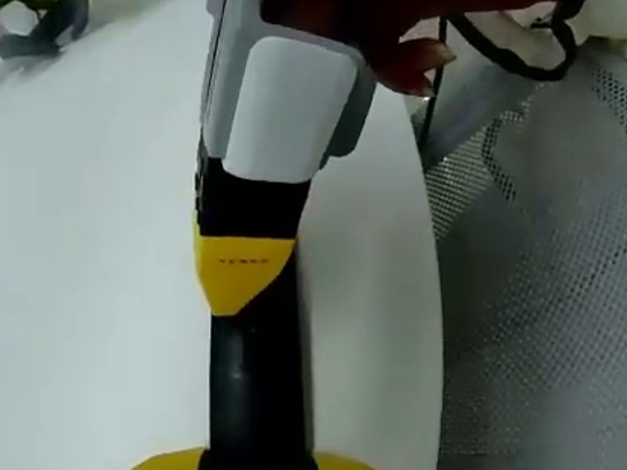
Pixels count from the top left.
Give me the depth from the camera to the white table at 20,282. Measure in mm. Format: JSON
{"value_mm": 133}
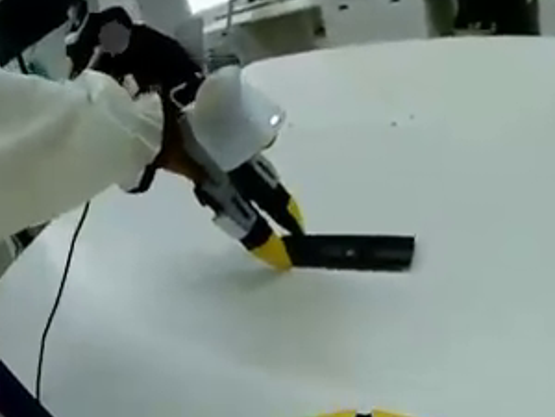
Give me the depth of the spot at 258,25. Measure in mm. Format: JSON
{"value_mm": 2908}
